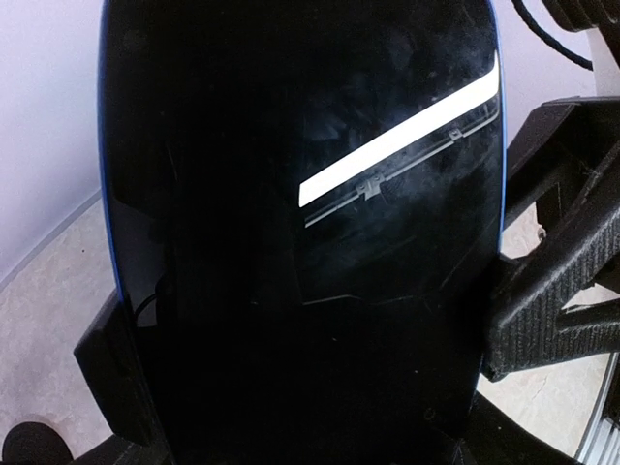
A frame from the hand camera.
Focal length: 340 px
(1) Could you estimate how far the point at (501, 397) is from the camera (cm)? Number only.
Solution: 30.8
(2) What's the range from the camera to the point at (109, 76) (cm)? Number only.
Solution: 4.9
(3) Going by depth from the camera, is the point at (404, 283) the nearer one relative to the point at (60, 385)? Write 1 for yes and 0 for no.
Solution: 1
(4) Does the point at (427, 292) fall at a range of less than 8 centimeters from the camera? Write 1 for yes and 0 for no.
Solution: 1
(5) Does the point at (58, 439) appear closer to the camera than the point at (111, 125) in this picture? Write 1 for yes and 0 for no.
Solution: 0
